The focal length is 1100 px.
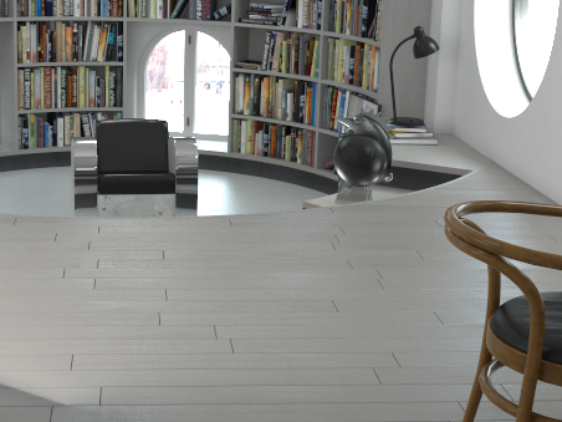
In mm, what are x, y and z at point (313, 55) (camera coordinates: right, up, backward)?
(263, 1247, -8814)

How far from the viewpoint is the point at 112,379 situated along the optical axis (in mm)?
3397

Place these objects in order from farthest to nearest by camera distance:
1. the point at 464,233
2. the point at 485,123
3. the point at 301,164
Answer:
the point at 301,164
the point at 485,123
the point at 464,233

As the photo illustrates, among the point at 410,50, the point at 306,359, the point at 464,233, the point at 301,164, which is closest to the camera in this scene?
the point at 464,233

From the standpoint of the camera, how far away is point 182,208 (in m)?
7.35

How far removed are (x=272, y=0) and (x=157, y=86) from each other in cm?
2381

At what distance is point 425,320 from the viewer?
159 inches

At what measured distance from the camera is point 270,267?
15.0 feet

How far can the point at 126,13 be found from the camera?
9.24m

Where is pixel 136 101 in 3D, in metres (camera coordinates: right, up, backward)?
(-1.31, 0.99, -9.87)

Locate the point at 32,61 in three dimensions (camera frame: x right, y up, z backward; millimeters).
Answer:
(-2075, 1248, -9106)

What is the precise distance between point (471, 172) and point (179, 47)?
2700cm

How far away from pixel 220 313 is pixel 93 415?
95 centimetres

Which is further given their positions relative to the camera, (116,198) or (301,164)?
(301,164)

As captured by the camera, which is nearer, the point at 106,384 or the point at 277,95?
the point at 106,384

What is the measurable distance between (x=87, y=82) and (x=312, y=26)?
6.67 ft

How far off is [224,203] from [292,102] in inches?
46.6

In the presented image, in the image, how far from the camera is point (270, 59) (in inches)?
358

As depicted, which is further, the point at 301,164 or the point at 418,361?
the point at 301,164

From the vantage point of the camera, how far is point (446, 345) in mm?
3802

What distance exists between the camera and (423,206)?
5699 millimetres

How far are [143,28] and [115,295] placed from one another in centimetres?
584

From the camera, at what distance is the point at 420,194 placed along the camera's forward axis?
594cm
